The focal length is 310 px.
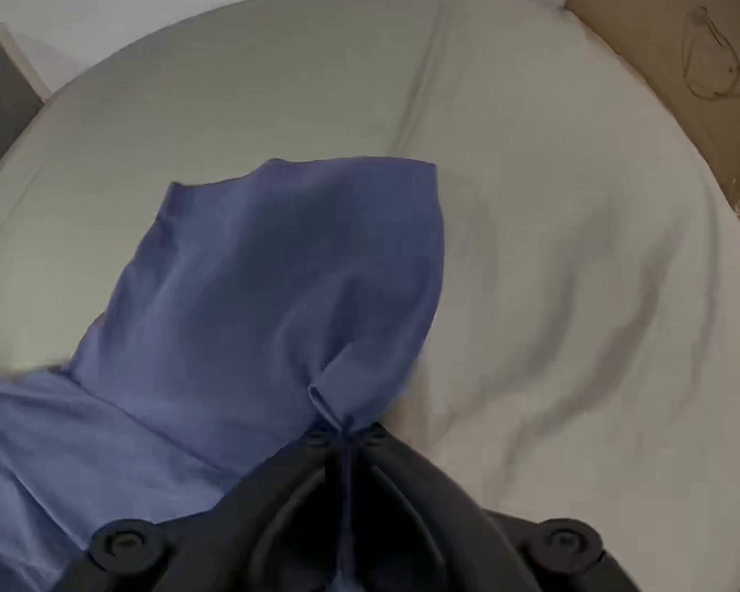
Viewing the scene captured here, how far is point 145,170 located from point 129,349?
0.504ft

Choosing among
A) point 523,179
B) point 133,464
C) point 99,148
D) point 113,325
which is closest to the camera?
point 133,464

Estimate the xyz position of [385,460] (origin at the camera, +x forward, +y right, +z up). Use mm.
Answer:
(78, 5, -45)

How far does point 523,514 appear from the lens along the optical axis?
10.3cm

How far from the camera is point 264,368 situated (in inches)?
5.16

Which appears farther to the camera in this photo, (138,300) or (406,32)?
(406,32)

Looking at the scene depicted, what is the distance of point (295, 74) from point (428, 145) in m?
0.157

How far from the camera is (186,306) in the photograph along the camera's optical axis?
0.135 metres

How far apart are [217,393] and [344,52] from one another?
0.314 m

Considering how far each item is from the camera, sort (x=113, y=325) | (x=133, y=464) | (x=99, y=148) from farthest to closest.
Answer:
(x=99, y=148) → (x=113, y=325) → (x=133, y=464)

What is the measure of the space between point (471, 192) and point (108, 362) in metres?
0.230

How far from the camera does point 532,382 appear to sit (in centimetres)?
12.5

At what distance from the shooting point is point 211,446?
119 millimetres

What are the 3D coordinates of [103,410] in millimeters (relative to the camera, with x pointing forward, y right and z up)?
(123, -149, -67)

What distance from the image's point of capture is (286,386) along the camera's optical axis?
0.128 m

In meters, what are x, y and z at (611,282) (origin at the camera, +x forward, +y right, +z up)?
(0.141, 0.137, 0.007)

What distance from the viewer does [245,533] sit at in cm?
4.8

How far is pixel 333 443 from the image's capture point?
8.8cm

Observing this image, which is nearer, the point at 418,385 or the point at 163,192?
the point at 418,385

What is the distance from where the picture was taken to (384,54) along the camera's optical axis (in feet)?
0.781

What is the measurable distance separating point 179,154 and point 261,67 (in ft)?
0.445

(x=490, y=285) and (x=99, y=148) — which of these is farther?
(x=99, y=148)

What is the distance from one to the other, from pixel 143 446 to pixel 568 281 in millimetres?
237
